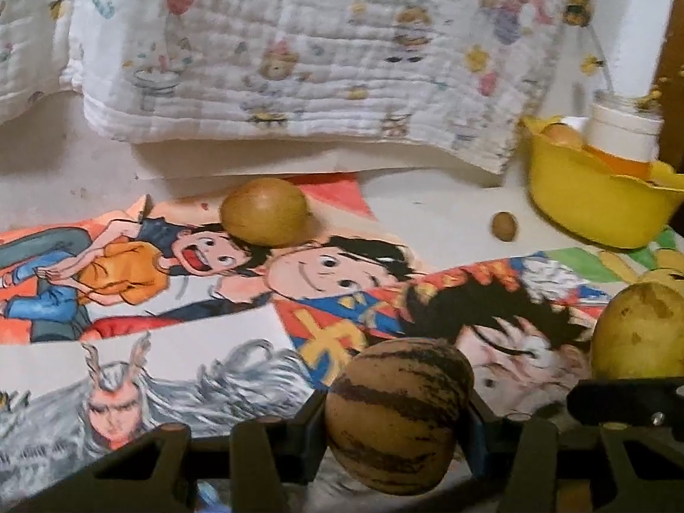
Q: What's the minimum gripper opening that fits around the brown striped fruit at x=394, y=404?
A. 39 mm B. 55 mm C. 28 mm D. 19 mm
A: A.
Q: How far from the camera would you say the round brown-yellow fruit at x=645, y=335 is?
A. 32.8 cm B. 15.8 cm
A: B.
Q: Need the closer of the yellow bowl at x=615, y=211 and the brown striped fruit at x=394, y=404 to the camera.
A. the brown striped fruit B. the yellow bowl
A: A.
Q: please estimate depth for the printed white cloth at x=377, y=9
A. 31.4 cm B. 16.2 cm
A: A.
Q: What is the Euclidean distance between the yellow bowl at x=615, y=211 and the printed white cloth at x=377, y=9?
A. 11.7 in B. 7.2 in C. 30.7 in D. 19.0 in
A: A.
